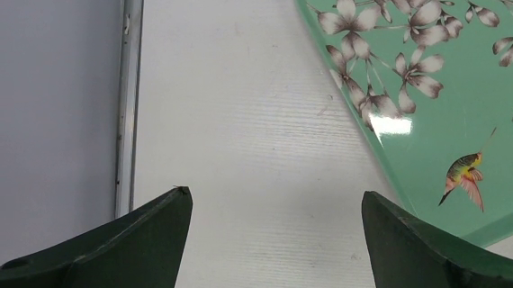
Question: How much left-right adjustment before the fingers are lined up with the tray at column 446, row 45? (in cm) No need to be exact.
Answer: Right: 15 cm

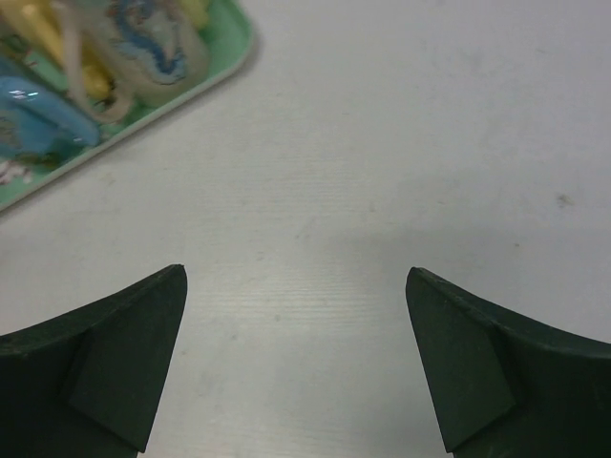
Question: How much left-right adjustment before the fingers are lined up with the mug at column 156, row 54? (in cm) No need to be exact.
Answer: Left: 12 cm

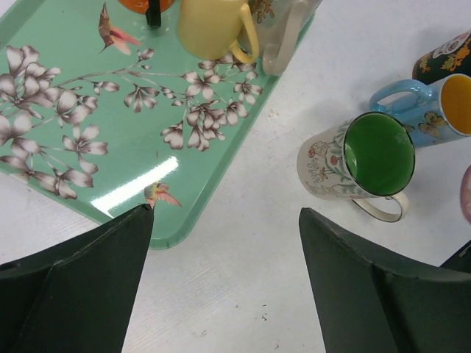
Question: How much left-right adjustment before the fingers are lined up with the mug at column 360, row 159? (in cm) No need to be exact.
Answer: Right: 19 cm

